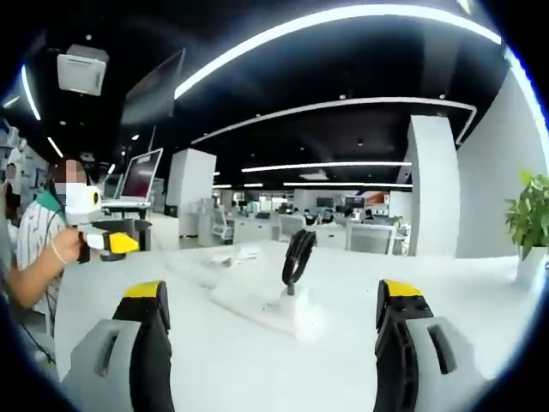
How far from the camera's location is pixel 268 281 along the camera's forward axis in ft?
1.56

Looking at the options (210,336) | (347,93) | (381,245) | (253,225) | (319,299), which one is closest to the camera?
(210,336)

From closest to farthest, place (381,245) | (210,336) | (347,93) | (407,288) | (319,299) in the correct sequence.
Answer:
1. (407,288)
2. (210,336)
3. (319,299)
4. (381,245)
5. (347,93)

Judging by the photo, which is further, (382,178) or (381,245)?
(382,178)

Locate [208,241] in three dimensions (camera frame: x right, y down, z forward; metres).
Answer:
(-1.448, 0.808, 3.798)

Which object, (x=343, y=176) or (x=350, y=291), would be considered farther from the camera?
(x=343, y=176)

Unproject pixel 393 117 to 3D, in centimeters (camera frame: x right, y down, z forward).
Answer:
(209.8, -155.1, 240.8)

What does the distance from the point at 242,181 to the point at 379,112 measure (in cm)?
384.1

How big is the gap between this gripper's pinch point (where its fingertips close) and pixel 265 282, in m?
0.37

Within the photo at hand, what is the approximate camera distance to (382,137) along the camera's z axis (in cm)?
311.7

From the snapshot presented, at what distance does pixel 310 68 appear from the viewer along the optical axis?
1846 mm

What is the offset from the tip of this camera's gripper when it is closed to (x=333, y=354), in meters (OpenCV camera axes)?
(0.072, 0.156, 0.053)

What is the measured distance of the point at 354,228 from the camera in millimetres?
1521

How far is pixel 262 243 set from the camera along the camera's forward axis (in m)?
1.08

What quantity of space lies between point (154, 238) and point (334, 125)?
3.50 meters

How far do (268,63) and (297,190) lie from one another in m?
3.32

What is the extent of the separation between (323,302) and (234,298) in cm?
19.7

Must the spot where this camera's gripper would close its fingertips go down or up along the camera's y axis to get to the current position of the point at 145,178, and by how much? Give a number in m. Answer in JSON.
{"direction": "up", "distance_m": 0.175}

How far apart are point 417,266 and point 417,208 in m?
2.37

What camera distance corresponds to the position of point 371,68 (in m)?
1.58

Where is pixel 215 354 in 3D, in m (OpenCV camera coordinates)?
(-0.079, 0.201, 0.173)

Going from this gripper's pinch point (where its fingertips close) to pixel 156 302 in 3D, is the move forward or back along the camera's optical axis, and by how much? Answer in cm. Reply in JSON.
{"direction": "back", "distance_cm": 5.7}

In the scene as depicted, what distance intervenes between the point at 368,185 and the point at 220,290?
5231 millimetres

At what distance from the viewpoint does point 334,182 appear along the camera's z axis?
15.874ft

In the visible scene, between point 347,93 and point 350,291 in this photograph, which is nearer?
point 350,291

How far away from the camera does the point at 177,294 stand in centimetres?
32.1

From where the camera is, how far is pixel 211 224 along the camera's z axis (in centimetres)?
378.2
